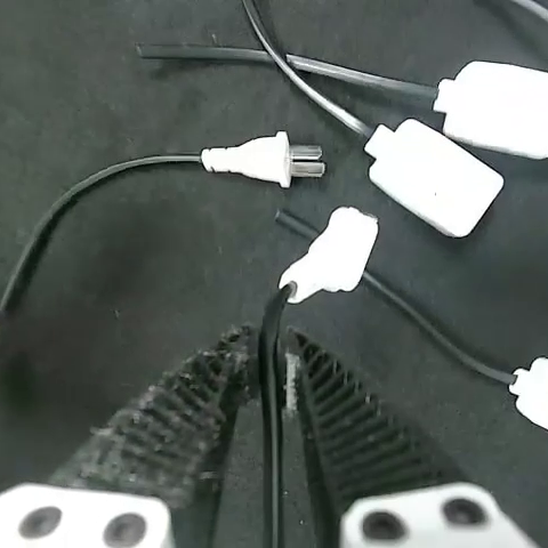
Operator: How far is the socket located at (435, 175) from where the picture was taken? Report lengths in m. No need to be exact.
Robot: The socket located at (435, 175) sits about 0.22 m away.
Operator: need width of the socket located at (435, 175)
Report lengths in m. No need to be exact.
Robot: The socket located at (435, 175): about 0.03 m.
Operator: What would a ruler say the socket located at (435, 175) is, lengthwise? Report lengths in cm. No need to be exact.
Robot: It's 6 cm long.
